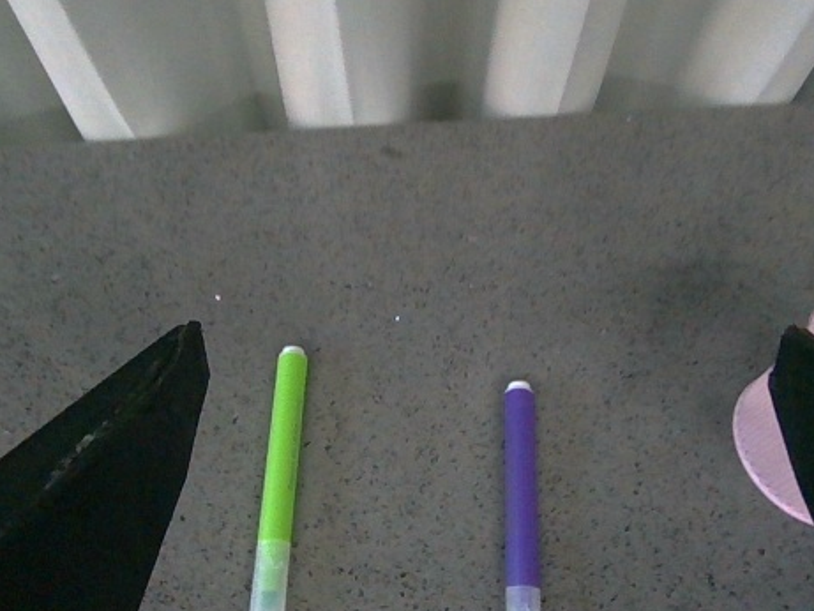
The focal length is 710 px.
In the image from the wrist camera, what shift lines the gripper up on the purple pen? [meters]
right by 0.037 metres, down by 0.231 metres
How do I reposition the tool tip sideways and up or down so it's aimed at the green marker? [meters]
left by 0.075 metres, down by 0.214 metres
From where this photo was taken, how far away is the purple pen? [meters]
0.311 metres
